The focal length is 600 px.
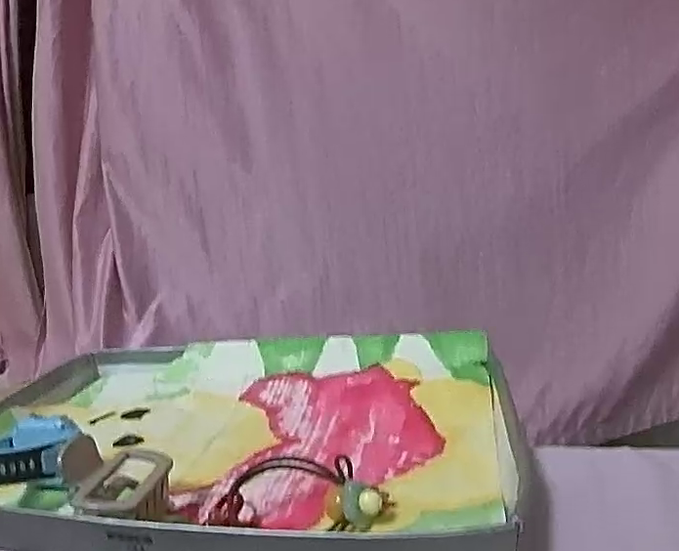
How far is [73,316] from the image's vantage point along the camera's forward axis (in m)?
1.14

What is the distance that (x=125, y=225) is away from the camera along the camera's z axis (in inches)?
43.02

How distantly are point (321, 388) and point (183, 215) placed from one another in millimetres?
753

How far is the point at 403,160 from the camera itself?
1.06 metres

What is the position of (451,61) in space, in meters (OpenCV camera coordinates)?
(0.194, -0.396, 1.031)

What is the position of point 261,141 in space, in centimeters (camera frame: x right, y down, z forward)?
(-14.4, -25.2, 109.4)

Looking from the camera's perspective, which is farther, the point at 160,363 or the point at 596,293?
the point at 596,293

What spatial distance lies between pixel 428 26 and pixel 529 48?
0.603 feet

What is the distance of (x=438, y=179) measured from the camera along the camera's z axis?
104.7 cm

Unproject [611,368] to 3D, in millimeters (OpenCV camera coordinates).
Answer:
(476, 150, 970)

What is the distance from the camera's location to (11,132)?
1.36 meters

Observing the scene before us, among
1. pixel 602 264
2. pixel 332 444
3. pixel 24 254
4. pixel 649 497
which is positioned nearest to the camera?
pixel 649 497

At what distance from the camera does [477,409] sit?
15.08 inches

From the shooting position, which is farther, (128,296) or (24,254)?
(24,254)

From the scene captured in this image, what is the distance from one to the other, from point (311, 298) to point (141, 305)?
12.39 inches

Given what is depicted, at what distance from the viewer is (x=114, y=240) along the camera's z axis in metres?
1.09

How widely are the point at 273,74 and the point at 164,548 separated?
99.4 cm

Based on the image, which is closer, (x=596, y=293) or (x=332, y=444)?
(x=332, y=444)

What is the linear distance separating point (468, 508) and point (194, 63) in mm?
1039

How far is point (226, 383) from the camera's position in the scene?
0.46 m

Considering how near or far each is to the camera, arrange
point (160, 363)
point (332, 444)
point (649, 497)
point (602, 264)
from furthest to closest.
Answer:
point (602, 264) > point (160, 363) > point (332, 444) > point (649, 497)

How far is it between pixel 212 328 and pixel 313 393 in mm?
674

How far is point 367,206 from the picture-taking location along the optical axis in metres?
1.07
